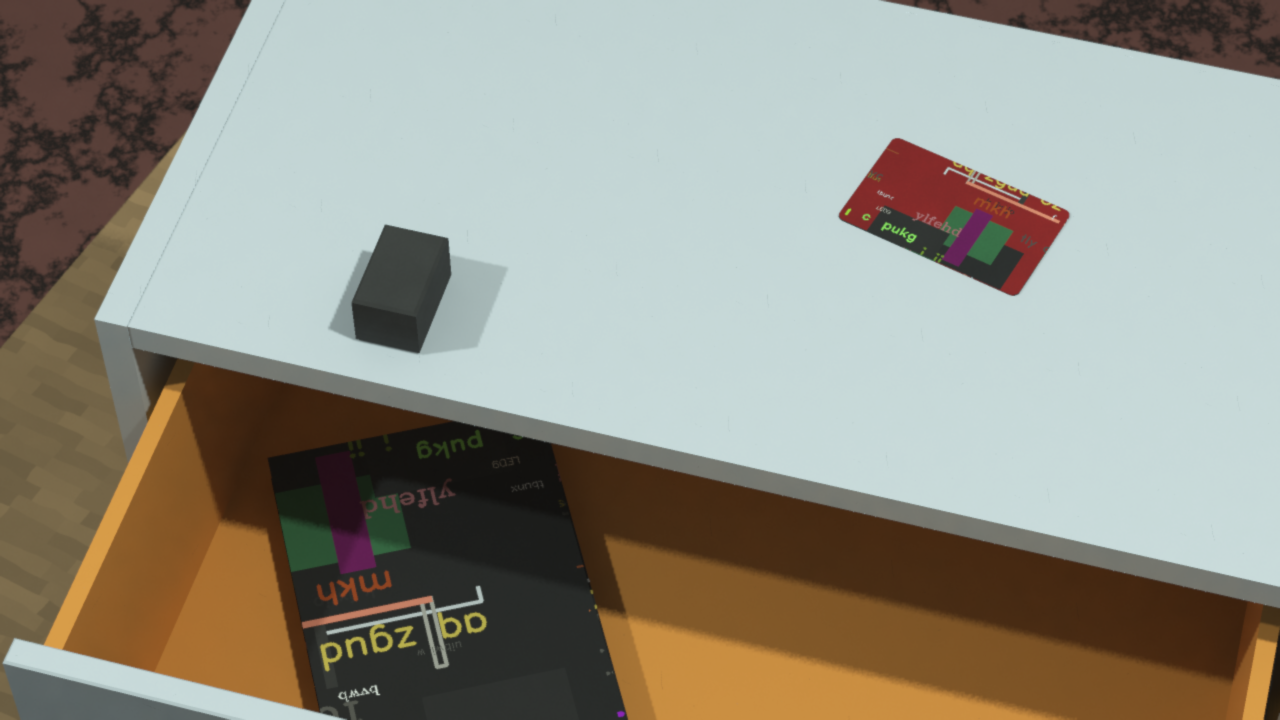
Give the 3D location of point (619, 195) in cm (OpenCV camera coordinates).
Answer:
(-0.9, -7.1, 130.5)

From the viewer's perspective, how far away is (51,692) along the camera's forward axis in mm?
1191

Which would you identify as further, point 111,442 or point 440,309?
point 111,442

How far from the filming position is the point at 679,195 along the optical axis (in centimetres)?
130.5

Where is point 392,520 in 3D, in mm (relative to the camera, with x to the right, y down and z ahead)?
(-112, 73, 1372)

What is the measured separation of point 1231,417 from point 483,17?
0.39 m

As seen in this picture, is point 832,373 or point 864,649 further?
point 864,649

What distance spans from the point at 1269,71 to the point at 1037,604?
5.640 ft

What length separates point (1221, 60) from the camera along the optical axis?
9.806 feet

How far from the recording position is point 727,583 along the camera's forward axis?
54.04 inches

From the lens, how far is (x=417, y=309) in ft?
4.05

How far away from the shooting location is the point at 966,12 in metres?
3.03

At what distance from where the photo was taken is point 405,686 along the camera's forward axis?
4.328ft

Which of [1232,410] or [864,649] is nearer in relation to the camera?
[1232,410]

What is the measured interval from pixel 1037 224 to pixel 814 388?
131 millimetres

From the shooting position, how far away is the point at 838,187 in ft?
4.29

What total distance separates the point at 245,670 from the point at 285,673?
18mm
